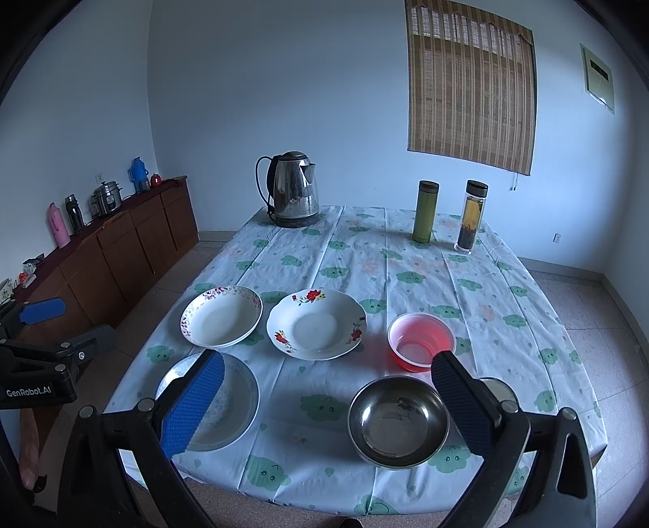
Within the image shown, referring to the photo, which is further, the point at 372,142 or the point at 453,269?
the point at 372,142

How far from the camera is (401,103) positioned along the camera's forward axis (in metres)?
1.504

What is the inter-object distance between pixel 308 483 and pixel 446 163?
214.3 cm

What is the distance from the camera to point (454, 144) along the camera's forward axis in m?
1.603

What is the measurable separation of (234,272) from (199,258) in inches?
76.73

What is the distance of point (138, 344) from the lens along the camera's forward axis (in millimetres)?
1382

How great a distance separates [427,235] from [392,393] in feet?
1.814

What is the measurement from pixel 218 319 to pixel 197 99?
236.9cm

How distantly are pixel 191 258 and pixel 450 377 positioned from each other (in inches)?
103.48

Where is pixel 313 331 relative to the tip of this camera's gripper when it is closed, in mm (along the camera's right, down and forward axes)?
(-27, 58, 323)

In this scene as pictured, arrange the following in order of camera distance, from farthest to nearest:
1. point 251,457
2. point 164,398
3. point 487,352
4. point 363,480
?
point 487,352 > point 251,457 > point 363,480 > point 164,398

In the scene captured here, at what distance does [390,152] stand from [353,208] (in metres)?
1.168

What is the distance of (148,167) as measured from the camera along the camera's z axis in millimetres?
1993

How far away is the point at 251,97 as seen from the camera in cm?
163.9

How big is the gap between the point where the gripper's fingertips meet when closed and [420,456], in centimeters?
21.8

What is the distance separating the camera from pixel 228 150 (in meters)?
1.957

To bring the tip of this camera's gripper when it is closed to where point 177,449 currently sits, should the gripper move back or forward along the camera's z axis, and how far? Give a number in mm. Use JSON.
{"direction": "back", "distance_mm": 67}

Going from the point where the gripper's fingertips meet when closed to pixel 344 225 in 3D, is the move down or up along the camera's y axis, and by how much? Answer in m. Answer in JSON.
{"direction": "up", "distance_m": 0.221}

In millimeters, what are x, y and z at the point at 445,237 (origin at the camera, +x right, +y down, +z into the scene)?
(391, -141, 756)

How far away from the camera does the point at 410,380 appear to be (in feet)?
0.974

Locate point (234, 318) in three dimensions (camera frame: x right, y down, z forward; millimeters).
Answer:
(-188, 78, 480)

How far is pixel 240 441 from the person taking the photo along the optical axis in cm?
28.0

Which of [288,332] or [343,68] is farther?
[343,68]

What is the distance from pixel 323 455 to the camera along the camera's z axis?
26.9 centimetres

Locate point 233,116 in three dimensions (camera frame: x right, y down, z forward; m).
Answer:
(-0.837, -1.447, 1.757)

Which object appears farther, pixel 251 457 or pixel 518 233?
pixel 518 233

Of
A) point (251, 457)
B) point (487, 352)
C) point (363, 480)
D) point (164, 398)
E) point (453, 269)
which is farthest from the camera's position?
point (453, 269)
